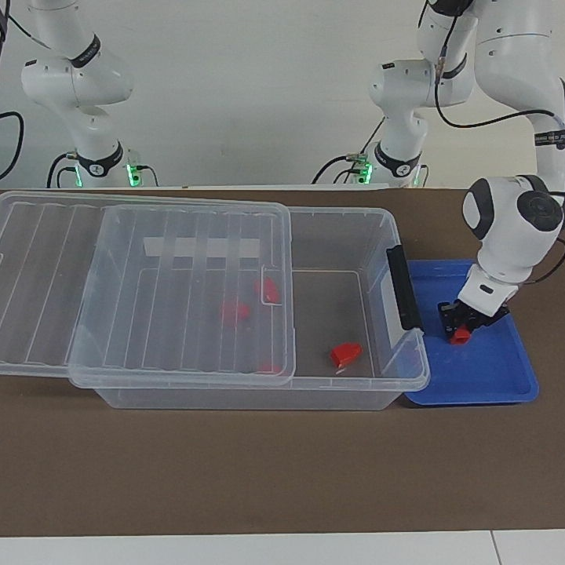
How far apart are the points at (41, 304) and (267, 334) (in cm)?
38.6
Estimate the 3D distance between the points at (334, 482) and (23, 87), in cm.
106.0
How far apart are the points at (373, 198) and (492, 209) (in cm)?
48.1
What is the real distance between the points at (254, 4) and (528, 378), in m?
1.28
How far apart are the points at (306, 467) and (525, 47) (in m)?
0.76
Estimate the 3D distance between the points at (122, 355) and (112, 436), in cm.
19.9
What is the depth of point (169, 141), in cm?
187.7
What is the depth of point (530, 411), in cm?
91.3
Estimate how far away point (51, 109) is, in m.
1.13
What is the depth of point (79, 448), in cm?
85.9
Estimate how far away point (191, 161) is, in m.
1.95
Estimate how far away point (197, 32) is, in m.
1.54
